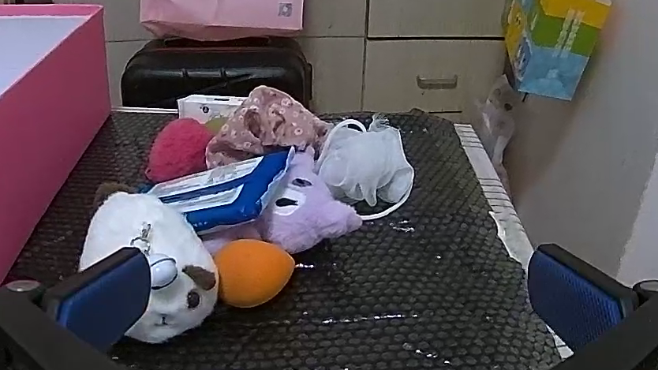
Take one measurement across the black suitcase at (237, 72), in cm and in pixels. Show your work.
True size ≈ 36.6 cm
Edge pixels: (123, 73), (311, 72)
Size in pixels = √((311 − 123)² + (73 − 72)²) = 188 px
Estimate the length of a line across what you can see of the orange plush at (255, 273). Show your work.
True size ≈ 3.8 cm
Edge pixels: (251, 239), (260, 304)
Size in pixels = √((260 − 251)² + (304 − 239)²) = 66 px
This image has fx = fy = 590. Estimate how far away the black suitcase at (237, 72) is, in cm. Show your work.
Distance from the camera = focal length × true size / size in pixels = 590 × 36.6 / 188 = 114.9 cm
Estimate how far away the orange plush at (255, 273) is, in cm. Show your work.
Distance from the camera = focal length × true size / size in pixels = 590 × 3.8 / 66 = 34.0 cm
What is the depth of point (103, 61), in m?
0.534
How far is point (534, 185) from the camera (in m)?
1.236
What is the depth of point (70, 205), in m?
0.422
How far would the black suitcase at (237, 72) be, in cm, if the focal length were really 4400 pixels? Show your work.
Distance from the camera = focal length × true size / size in pixels = 4400 × 36.6 / 188 = 856.6 cm
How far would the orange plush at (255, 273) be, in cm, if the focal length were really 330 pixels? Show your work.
Distance from the camera = focal length × true size / size in pixels = 330 × 3.8 / 66 = 19.0 cm
